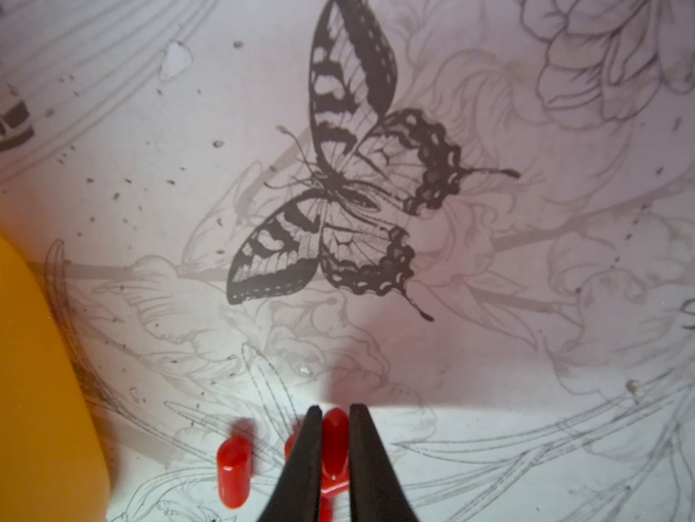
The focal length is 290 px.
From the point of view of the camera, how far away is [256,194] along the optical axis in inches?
3.43

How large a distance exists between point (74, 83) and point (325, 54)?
7.5cm

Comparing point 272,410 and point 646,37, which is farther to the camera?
point 272,410

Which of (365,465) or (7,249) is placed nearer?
(365,465)

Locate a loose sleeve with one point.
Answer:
(289, 438)

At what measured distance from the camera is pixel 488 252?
0.287 feet

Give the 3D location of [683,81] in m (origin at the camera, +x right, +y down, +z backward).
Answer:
(0.082, -0.041, -0.074)

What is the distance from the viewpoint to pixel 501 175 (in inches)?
3.22

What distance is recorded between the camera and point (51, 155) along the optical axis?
0.288 feet

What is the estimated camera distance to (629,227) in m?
0.08

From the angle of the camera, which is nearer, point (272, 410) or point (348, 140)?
point (348, 140)

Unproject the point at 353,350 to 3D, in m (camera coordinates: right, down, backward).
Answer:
(0.002, 0.028, -0.099)

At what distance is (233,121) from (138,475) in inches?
5.47

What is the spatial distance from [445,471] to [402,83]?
12.1 cm

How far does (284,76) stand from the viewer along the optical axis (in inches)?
3.10

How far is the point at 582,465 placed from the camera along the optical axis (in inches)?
4.13

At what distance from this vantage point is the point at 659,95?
0.07 meters

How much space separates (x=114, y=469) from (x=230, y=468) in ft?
0.20
